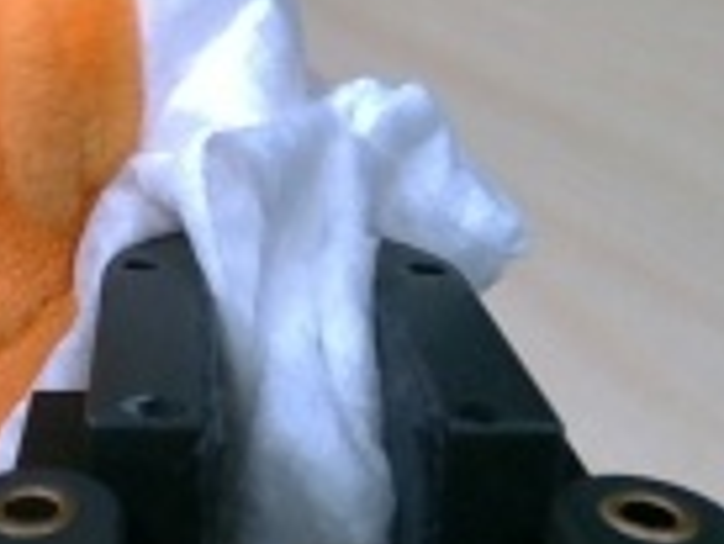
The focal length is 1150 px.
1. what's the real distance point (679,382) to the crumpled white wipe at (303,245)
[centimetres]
19.2 cm.
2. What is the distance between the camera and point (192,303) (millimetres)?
84 mm.
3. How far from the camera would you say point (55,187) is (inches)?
5.0 in.
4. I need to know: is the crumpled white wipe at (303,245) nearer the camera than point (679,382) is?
Yes.
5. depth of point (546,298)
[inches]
11.4 in.
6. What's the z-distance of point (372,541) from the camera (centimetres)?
8.3 cm.
